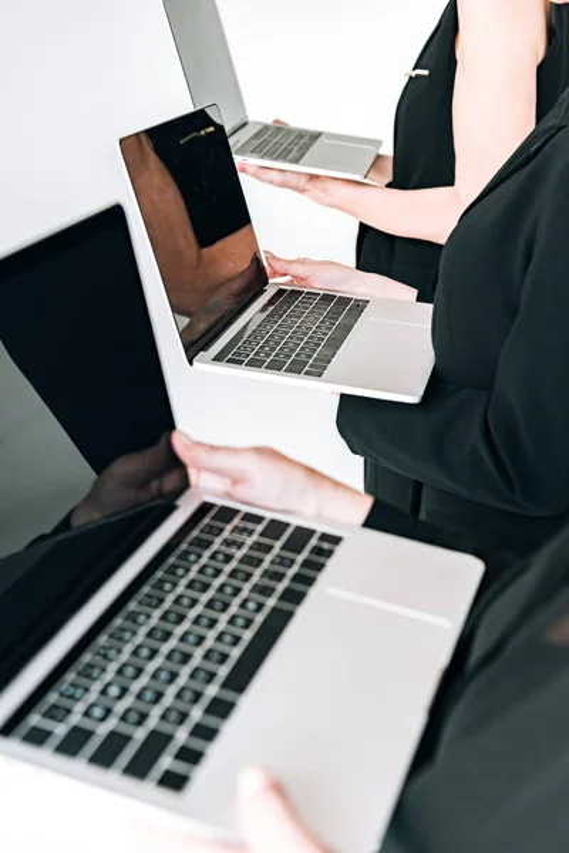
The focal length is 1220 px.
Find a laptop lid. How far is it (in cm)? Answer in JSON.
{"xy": [197, 222], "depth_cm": 112.7}
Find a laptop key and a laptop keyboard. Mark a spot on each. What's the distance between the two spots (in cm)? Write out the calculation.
Laptop key: pixel (256, 651), depth: about 78.2 cm
Laptop keyboard: pixel (181, 650), depth: about 78.3 cm
Difference across the image: about 4.8 cm
Depth difference = 78.3 - 78.2 = 0.1 cm
Straight-line distance = sqrt(difference across the image^2 + depth difference^2) = sqrt(4.8^2 + 0.1^2) = 4.8 cm
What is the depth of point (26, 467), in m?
0.80
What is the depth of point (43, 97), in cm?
129.2
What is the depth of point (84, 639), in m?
0.79
